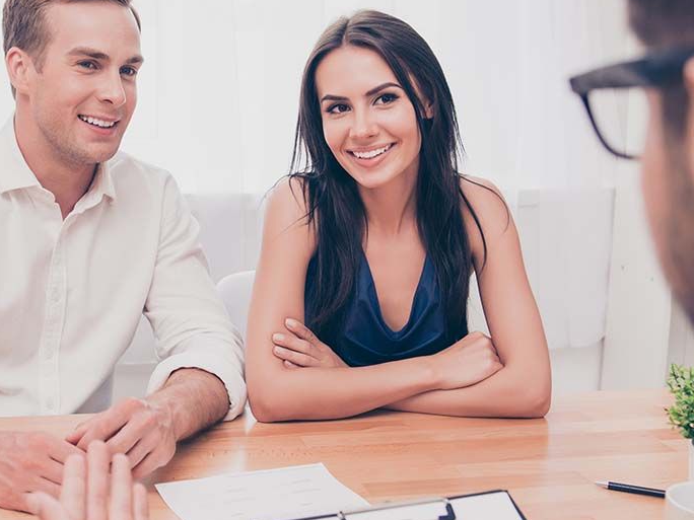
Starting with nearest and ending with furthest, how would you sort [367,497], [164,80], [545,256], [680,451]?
[367,497] < [680,451] < [164,80] < [545,256]

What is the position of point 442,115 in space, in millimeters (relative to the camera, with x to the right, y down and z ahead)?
(148, -227, 1470)

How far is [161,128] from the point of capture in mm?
1303

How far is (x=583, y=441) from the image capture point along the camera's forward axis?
1101 mm

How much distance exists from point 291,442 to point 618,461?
357 millimetres

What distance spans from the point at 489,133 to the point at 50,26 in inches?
27.2

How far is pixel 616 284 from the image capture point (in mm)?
1739

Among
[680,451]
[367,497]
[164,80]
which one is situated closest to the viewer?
[367,497]

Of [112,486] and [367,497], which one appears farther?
[367,497]

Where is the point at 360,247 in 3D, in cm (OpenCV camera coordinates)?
(2, -2, 146)

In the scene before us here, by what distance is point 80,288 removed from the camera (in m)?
1.34

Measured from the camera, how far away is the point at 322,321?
141 cm

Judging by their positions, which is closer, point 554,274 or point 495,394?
point 495,394

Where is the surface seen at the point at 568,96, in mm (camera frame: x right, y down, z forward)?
(348, -259, 1505)

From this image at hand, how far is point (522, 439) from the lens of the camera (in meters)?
1.10

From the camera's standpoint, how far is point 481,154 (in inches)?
58.3

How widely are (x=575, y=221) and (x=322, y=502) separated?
82 centimetres

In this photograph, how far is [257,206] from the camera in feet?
4.64

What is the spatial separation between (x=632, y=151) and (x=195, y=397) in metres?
0.55

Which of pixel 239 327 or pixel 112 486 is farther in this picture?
pixel 239 327

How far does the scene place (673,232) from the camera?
535 mm

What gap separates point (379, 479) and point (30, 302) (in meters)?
0.62

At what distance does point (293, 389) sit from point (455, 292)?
1.36ft
